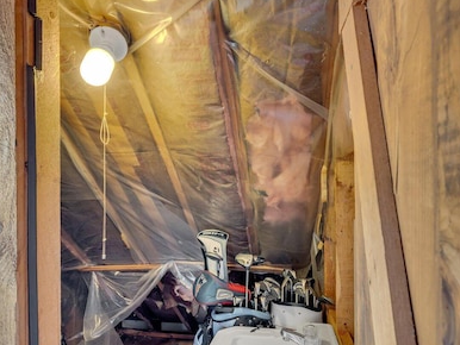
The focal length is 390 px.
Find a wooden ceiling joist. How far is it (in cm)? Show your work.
Location: (232, 118)
Opposite edges: (213, 1), (254, 251)
Apparent span = sqrt((254 - 213)**2 + (251 - 1)**2) = 253 px
True span ~ 115.0 cm
Distance = focal length * true span / apparent span = 390 * 115.0 / 253 = 177.3 cm
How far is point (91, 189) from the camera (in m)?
2.358
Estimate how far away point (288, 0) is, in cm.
142.7
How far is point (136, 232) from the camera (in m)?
2.560
